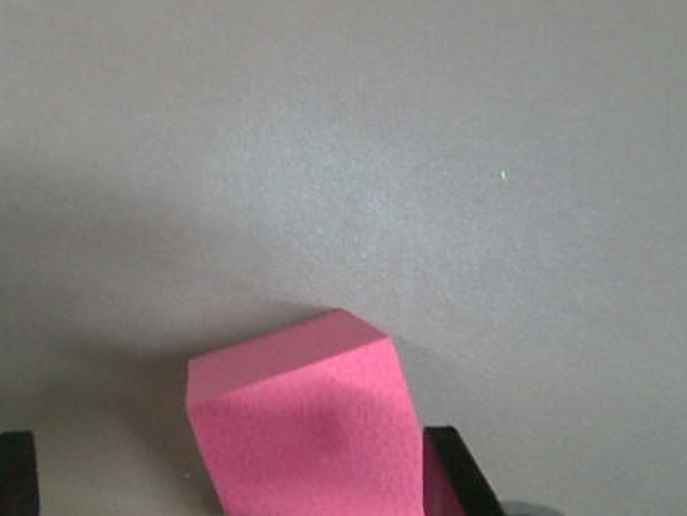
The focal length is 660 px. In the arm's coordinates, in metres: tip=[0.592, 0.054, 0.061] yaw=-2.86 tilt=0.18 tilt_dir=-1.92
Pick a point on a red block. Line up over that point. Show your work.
Red block: at (313, 450)
Where the gripper would land: (228, 415)
Gap right in the picture ≈ 0.024 m
Gap up in the picture ≈ -0.012 m
Picture right, in the arm's axes = (cos(yaw), sin(yaw)) = (cos(-2.86), sin(-2.86)) = (-0.961, -0.278)
Picture up, in the arm's axes = (-sin(yaw), cos(yaw)) = (0.278, -0.961)
Move = gap right * picture right + gap up * picture up = 0.024 * (-0.961, -0.278) + (-0.012) * (0.278, -0.961) = (-0.026, 0.005) m
New position = tip + move = (0.592, 0.054) + (-0.026, 0.005) = (0.566, 0.059) m
Length of the move = sqrt((-0.026)^2 + 0.005^2) = 0.026 m
Lined up before moving (within 0.02 m)? 0.026 >= 0.02, so no
